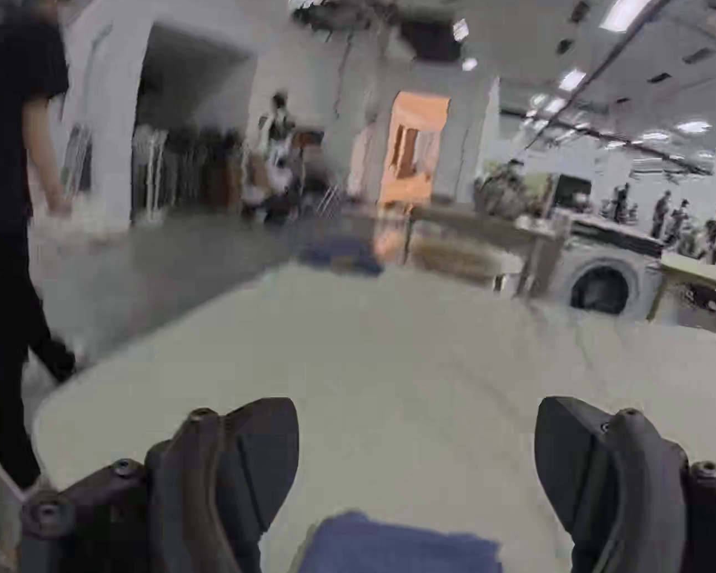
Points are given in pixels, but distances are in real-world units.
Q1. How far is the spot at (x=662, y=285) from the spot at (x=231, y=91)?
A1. ~585.6 cm

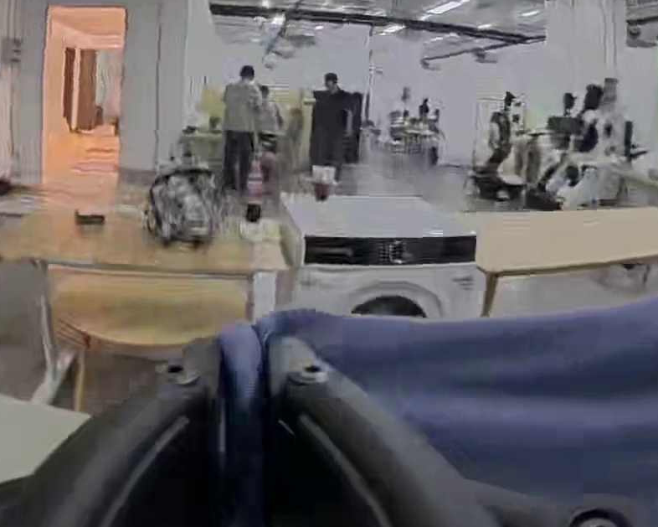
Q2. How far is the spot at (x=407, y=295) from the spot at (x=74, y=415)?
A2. ~102.4 cm

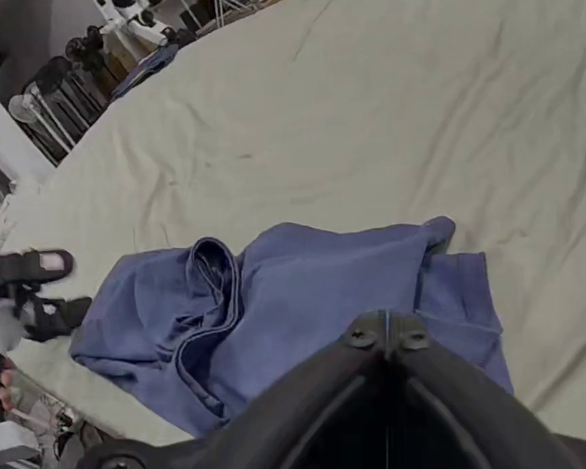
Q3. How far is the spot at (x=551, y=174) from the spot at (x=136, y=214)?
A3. ~53.3 cm

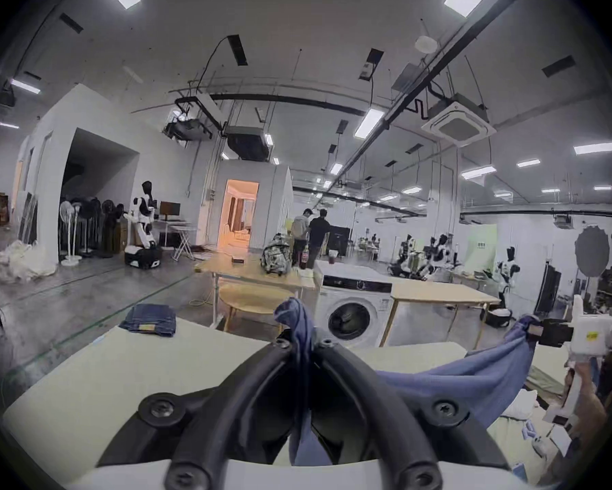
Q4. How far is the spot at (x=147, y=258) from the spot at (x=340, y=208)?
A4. ~713.6 cm

